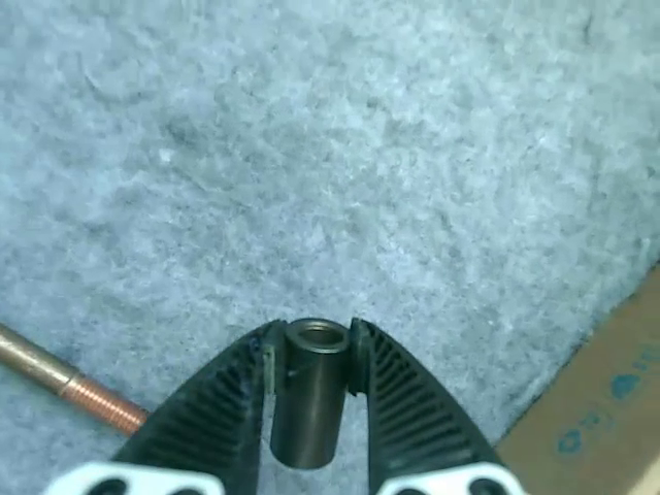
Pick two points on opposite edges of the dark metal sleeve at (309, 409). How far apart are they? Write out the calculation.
Real size ≈ 3.7 cm
Edges: (303, 468), (320, 320)
Size in pixels = sqrt((320 - 303)^2 + (468 - 320)^2) = 149 px
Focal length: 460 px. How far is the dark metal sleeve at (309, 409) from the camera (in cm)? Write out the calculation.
Distance = focal length * real size / size in pixels = 460 * 3.7 / 149 = 11.4 cm
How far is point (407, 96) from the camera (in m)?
0.145
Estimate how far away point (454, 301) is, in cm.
15.4
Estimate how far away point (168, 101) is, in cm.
14.2
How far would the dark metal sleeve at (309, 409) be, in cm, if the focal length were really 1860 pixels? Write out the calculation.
Distance = focal length * real size / size in pixels = 1860 * 3.7 / 149 = 46.2 cm
